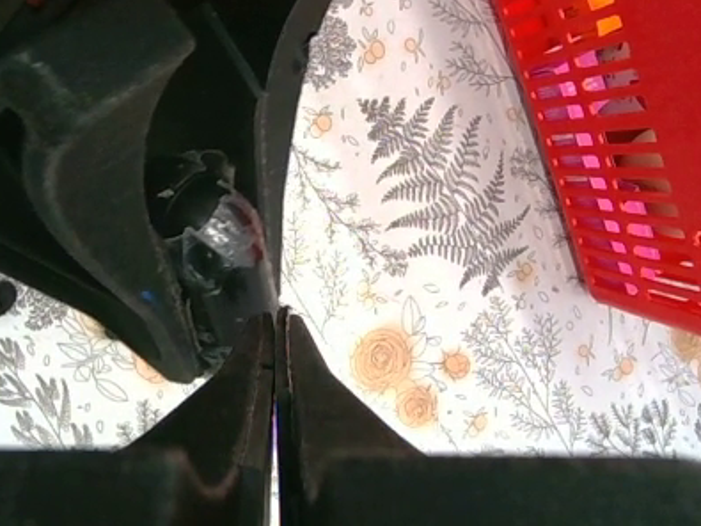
farthest of the spot at <634, 413> and the spot at <653, 191> = The spot at <634, 413>.
nearer of the spot at <2, 84> and the spot at <685, 128> = The spot at <2, 84>.
the spot at <238, 436> depth estimate = 8 centimeters.
